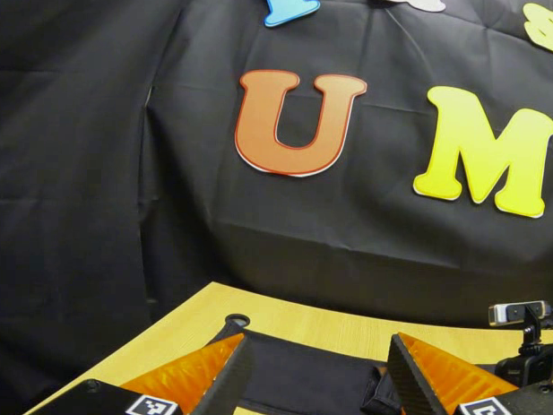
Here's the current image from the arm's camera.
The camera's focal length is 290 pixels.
Between the surface at 112,134 and the surface at 256,336, the lens is nearest to the surface at 256,336.
Measured in 3D, the distance from the surface at 160,381 to the surface at 300,66 is 72.3 centimetres.
From the lens, the surface at 300,66 is about 62.9 centimetres away.
The depth of the surface at 533,233 is 46.9 centimetres.
Behind the surface at 160,381, at a greater camera distance, sits the surface at 231,106, by 60.6 centimetres.
The surface at 290,122 has a depth from the camera of 63.8 centimetres.
